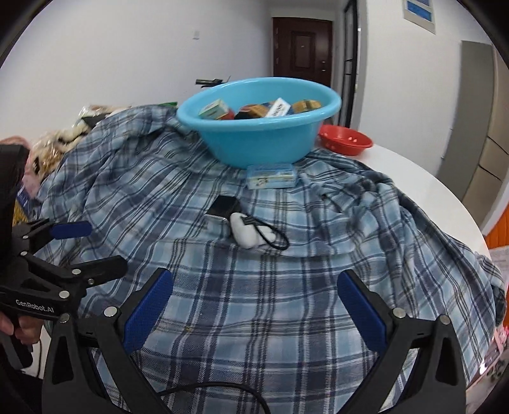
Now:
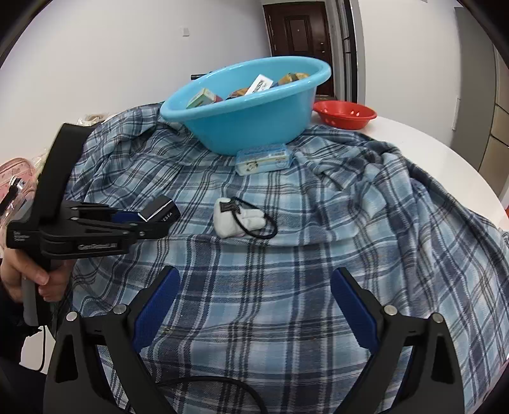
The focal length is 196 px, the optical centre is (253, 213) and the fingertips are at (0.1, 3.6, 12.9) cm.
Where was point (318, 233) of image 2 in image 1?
[323, 247]
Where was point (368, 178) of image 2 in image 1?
[365, 204]
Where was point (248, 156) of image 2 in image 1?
[259, 172]
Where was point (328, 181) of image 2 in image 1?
[329, 203]
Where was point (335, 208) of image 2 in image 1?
[336, 227]
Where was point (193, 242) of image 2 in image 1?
[212, 247]
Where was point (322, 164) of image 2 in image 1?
[324, 187]
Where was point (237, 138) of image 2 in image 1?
[249, 154]
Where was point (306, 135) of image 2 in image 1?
[310, 157]
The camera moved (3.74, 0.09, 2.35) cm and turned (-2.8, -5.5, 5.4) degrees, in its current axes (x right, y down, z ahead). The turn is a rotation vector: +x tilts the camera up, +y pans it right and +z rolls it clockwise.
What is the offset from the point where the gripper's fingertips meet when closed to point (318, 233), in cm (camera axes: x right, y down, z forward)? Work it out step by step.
Match in image 1: (323, 247)
Lens distortion: small
Without the rotation = (323, 247) rotated by (2.8, 5.5, -5.4) degrees = (347, 231)
Shift in x = 347 - 318 = 29 px
Pixels from centre = 347 - 253 = 94 px
Depth = (focal length × move right - pixels from centre × move ahead) / shift = (196 × 3.74 - 94 × 2.35) / 29 = (733.04 - 220.9) / 29 = 512.14 / 29 = 17.7 cm
Right of the camera ≈ 6.2 cm
Down from the camera ≈ 1.9 cm
Offset = (right, down, depth) - fingertips = (6.2, 1.9, 17.7) - (0.1, 3.6, 12.9) = (6.1, -1.7, 4.8) cm
Between the fingers? no
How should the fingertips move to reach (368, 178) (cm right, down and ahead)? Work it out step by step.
Match in image 1: (365, 204)
Lens distortion: large, but it mostly cancels out here
Without the rotation = (365, 204) rotated by (2.8, 5.5, -5.4) degrees = (390, 181)
Shift in x = 390 - 368 = 22 px
Pixels from centre = 390 - 253 = 137 px
Depth = (focal length × move right - pixels from centre × move ahead) / shift = (196 × 3.74 - 137 × 2.35) / 22 = (733.04 - 321.95) / 22 = 411.09 / 22 = 18.7 cm
Right of the camera ≈ 12.8 cm
Down from the camera ≈ -3.9 cm
Offset = (right, down, depth) - fingertips = (12.8, -3.9, 18.7) - (0.1, 3.6, 12.9) = (12.7, -7.5, 5.8) cm
Between the fingers? no
